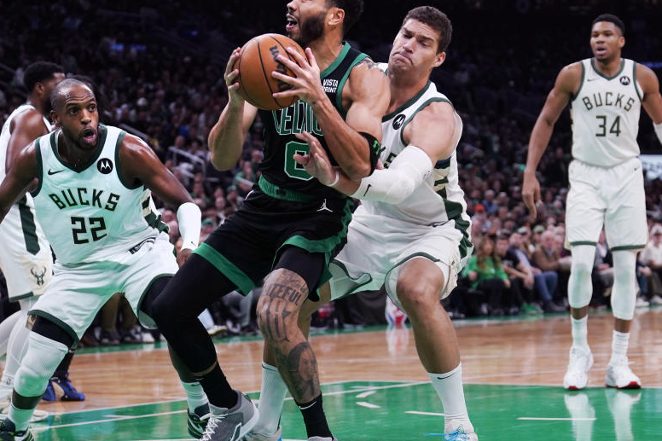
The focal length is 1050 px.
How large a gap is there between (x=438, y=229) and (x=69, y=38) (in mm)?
18572

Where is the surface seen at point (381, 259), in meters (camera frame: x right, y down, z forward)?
(0.24, 0.19, 4.99)

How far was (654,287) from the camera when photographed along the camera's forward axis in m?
19.3

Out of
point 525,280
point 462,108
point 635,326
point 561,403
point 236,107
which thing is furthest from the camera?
point 462,108

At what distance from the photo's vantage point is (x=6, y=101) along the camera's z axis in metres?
18.1

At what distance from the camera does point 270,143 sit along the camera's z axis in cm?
471

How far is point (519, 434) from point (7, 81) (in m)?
16.2

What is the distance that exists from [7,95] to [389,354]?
35.0 feet

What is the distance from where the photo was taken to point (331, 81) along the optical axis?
15.0 ft

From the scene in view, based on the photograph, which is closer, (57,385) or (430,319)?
(430,319)

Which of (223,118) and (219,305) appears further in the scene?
(219,305)

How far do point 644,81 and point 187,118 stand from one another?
44.6 feet

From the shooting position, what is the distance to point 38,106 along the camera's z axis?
22.9 feet

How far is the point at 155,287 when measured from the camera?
212 inches

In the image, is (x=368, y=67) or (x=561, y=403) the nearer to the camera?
(x=368, y=67)

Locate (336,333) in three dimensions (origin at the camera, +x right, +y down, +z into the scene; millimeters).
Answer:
(74, 1511, 14002)

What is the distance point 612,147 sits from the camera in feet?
24.9

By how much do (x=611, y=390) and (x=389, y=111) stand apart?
3.11 meters

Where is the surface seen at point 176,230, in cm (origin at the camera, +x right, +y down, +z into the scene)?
(-198, 13, 1338)

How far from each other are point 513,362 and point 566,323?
5.20 m

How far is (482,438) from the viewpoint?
5.42m

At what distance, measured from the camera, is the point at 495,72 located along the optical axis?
32579 mm

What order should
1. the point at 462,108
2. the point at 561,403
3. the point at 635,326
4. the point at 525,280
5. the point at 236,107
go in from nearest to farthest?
the point at 236,107 → the point at 561,403 → the point at 635,326 → the point at 525,280 → the point at 462,108
